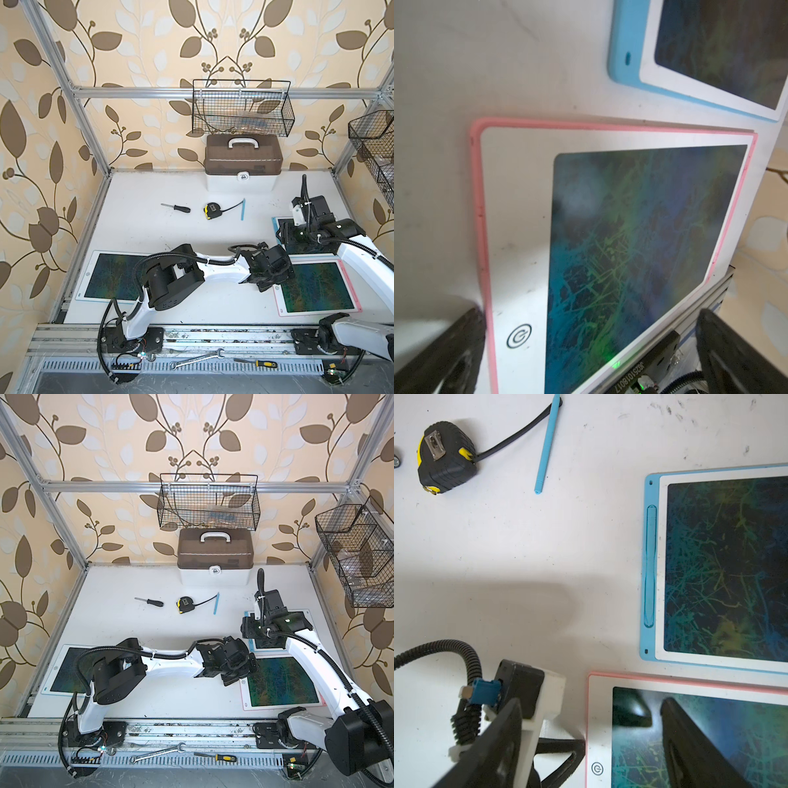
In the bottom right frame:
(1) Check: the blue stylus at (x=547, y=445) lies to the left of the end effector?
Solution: yes
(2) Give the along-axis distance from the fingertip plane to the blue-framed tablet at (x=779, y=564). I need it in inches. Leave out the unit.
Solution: 5.5
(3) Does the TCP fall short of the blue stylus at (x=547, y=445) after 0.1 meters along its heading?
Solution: yes
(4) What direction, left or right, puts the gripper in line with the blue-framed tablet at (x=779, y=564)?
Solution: right
